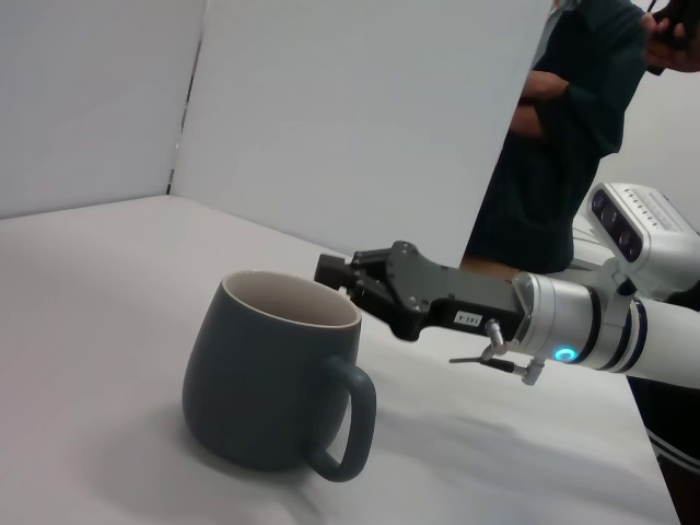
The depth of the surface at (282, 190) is 86.8 cm.
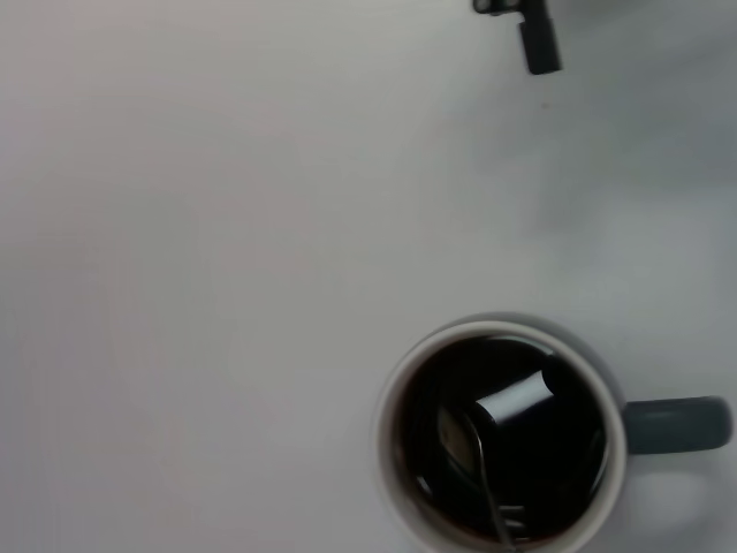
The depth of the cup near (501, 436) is 26.1 cm.
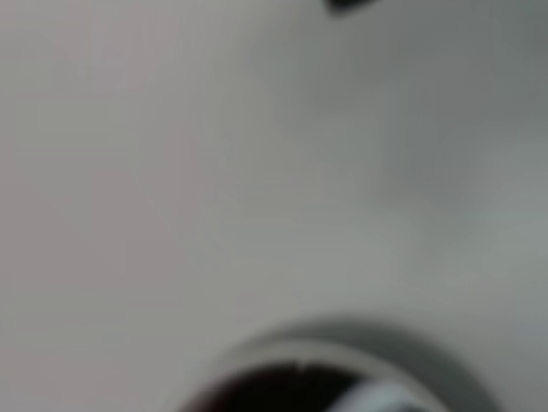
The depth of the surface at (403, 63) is 31.5 cm.
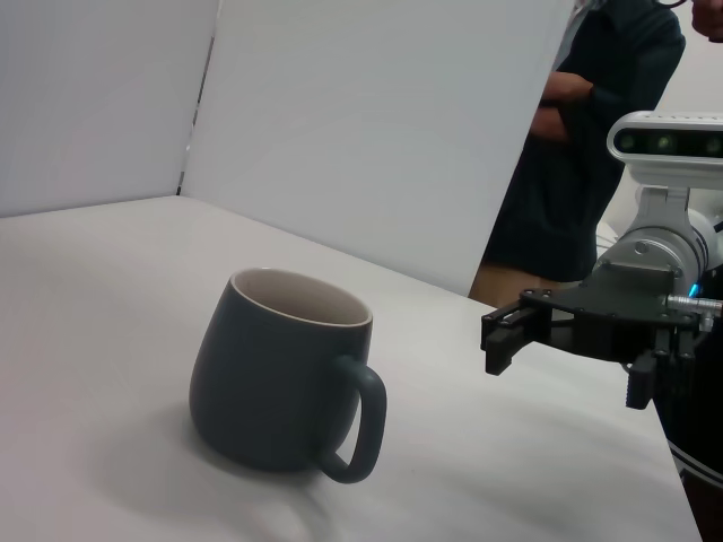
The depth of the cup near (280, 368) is 34.2 cm.
